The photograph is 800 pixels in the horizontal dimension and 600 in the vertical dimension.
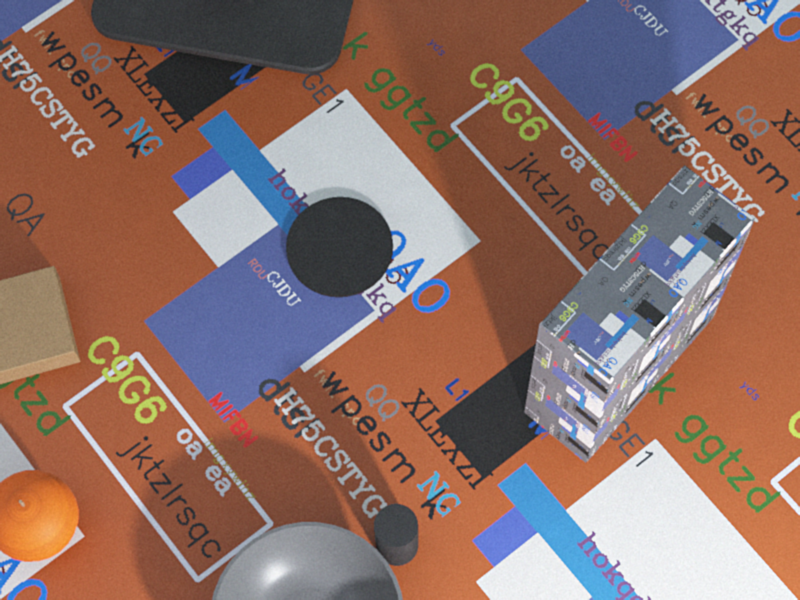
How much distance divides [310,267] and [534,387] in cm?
22.7

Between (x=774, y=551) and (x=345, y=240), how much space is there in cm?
42.2

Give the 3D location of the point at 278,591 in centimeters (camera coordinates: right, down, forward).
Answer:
(-9.3, 22.3, 138.6)

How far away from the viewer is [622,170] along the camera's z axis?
151.4cm

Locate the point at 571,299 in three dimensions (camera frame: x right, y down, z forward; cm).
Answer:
(11.9, 0.0, 125.7)

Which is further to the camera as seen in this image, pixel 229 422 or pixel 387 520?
pixel 229 422

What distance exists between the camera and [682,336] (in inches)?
54.60

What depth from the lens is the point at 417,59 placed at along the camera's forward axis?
155.5 cm

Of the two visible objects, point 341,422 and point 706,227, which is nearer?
point 706,227

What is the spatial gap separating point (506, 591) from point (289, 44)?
0.50 m

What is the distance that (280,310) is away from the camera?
4.833 feet

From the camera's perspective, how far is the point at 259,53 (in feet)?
5.08

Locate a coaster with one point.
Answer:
(339,247)

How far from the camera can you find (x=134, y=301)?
4.848 ft

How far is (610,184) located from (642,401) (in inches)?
7.49

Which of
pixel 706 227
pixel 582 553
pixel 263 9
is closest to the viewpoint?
pixel 706 227

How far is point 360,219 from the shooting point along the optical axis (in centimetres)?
149.7

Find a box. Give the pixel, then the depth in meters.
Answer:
(634,312), 1.253 meters

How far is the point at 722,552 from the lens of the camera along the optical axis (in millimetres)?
1397
